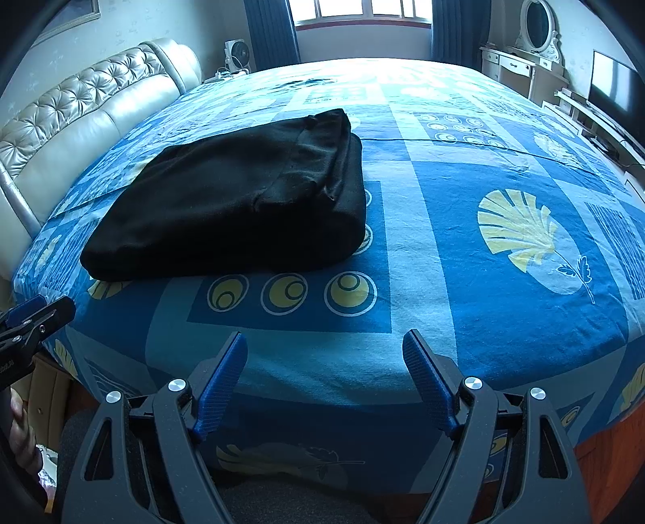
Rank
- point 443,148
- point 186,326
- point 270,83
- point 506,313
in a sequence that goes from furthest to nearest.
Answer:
point 270,83
point 443,148
point 186,326
point 506,313

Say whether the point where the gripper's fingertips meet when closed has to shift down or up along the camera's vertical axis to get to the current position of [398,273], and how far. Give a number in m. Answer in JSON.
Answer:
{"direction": "up", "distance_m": 0.035}

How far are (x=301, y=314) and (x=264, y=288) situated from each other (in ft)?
0.118

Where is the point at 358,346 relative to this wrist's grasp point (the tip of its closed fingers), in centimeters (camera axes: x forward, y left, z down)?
(1.1, -1.8, 0.8)

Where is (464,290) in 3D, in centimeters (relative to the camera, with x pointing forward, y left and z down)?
(15.2, -9.6, 1.3)

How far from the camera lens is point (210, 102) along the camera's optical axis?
0.725 meters

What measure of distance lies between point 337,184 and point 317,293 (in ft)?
0.251

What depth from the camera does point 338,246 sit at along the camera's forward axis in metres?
0.162

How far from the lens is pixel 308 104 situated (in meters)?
0.447

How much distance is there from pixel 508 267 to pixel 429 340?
9.6cm

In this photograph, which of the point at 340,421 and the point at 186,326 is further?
the point at 186,326

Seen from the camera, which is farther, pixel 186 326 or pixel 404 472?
pixel 186 326

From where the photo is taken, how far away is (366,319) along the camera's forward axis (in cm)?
15.1

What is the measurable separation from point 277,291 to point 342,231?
0.062m

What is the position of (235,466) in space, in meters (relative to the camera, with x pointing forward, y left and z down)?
(0.118, 0.060, 0.130)

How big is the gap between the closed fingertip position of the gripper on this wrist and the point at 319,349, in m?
0.017

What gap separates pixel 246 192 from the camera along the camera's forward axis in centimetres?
17.3

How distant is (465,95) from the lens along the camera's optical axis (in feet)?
1.528

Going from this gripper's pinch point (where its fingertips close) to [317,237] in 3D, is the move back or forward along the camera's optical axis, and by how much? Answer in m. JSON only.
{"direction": "forward", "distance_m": 0.027}

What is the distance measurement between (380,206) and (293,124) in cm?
13.1

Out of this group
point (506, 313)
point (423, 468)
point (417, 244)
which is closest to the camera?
point (423, 468)

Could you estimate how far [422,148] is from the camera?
27.4cm

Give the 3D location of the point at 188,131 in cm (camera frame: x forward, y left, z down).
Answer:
(49.2, 35.4, -35.9)

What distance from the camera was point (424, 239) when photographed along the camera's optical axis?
184mm

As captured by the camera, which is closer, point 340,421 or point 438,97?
point 340,421

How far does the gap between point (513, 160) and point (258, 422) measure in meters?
0.414

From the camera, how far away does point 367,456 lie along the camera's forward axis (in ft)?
0.365
